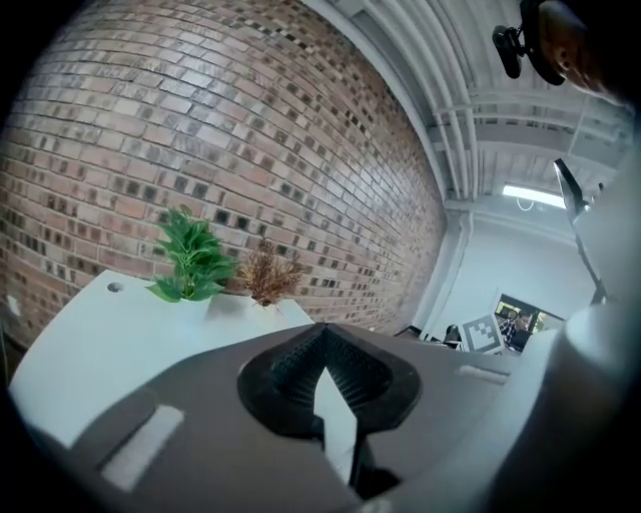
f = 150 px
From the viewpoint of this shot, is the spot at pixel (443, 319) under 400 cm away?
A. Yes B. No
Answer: A
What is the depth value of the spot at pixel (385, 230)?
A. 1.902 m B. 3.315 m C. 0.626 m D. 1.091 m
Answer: D
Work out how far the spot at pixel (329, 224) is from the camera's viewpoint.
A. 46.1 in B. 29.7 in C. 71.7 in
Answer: B
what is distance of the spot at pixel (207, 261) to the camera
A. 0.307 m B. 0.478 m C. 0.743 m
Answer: A
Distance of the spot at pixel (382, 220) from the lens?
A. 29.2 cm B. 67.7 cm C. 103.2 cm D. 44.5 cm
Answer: C
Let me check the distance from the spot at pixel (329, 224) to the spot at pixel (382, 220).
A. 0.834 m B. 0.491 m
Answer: B
